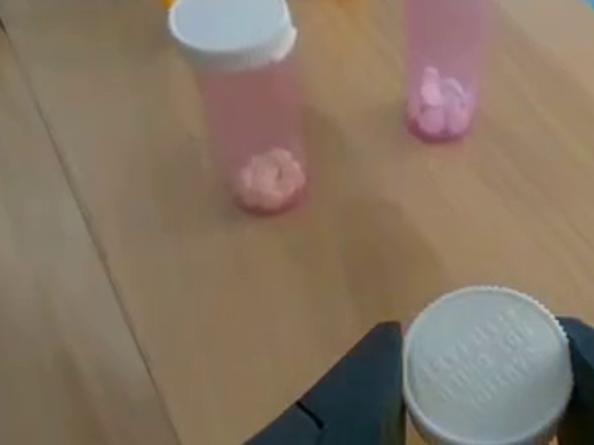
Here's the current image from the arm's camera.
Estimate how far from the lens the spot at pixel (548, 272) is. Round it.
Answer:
It's 0.17 m away.
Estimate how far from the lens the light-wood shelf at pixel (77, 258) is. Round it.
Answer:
It's 0.38 m away.
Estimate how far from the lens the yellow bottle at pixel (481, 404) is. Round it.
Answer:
It's 0.08 m away.
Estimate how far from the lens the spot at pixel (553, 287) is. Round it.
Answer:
It's 0.17 m away.
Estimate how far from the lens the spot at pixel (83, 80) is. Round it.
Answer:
It's 0.23 m away.
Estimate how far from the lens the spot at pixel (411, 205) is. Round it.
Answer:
It's 0.19 m away.
